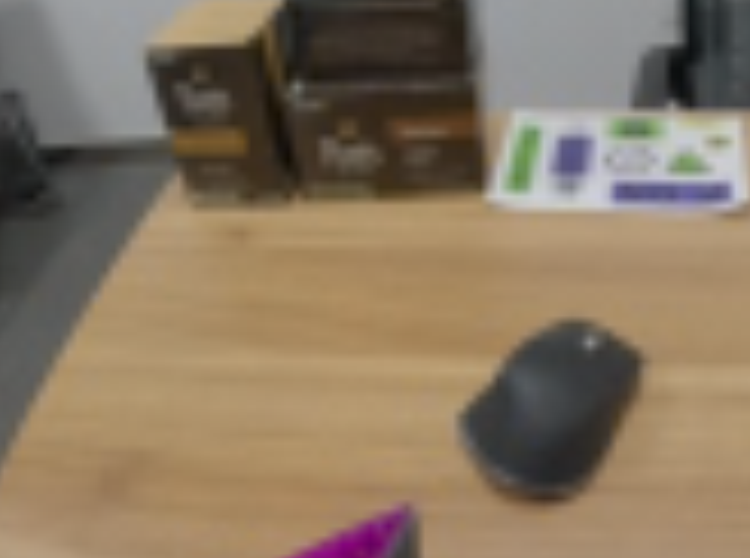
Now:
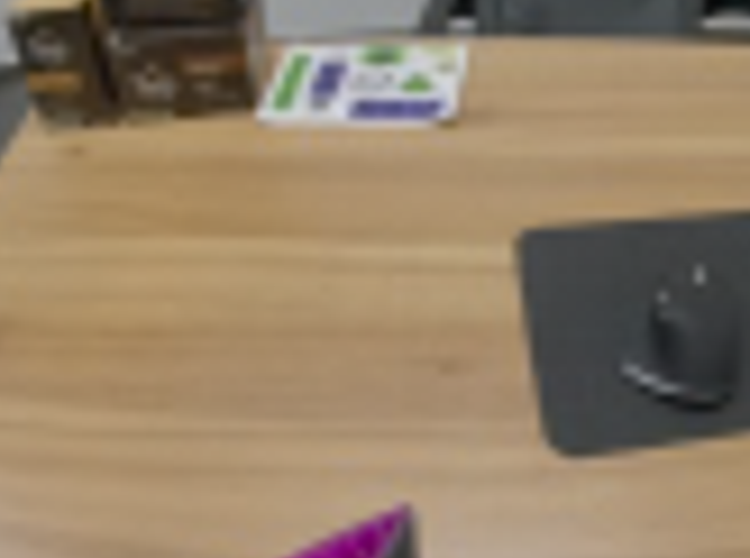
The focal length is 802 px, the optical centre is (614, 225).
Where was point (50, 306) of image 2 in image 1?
[213, 441]
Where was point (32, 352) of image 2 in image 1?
[188, 505]
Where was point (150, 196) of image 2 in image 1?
[352, 296]
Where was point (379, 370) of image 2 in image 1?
[726, 541]
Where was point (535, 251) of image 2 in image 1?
out of view
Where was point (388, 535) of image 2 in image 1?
on the gripper
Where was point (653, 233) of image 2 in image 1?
out of view
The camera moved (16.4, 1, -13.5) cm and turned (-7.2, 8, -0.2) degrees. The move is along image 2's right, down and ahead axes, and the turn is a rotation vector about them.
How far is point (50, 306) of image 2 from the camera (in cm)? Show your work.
In image 1: (213, 441)
Lens distortion: too large to triangulate
Estimated depth ≈ 52.9 cm
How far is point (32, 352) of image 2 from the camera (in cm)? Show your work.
In image 1: (188, 505)
Lens distortion: too large to triangulate
Estimated depth ≈ 49.6 cm
